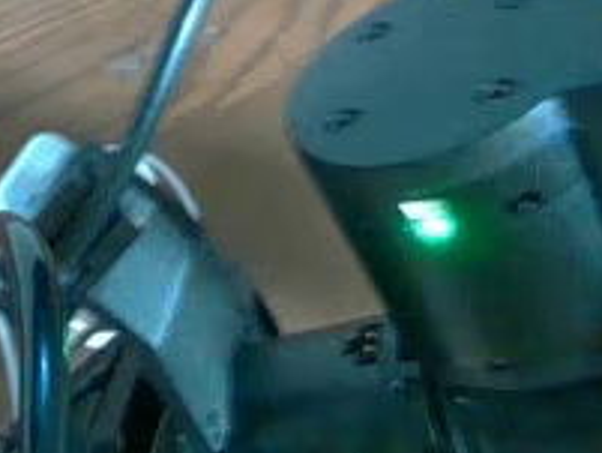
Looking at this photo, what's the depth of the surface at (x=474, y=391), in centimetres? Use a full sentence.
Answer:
The surface at (x=474, y=391) appears at a camera distance of 21.2 cm.
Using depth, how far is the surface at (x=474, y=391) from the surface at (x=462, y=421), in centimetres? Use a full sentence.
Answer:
The segment joining the surface at (x=474, y=391) and the surface at (x=462, y=421) has a length of 1.5 cm.
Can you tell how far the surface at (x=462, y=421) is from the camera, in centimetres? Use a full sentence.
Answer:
Relative to the camera, the surface at (x=462, y=421) sits at a depth of 22.4 cm.
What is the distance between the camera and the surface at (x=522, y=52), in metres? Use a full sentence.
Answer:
The estimated depth of the surface at (x=522, y=52) from the camera is 0.177 m.
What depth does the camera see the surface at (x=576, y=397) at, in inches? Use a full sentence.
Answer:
The surface at (x=576, y=397) lies at roughly 8.5 in from the camera.
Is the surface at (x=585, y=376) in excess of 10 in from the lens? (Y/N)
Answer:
N
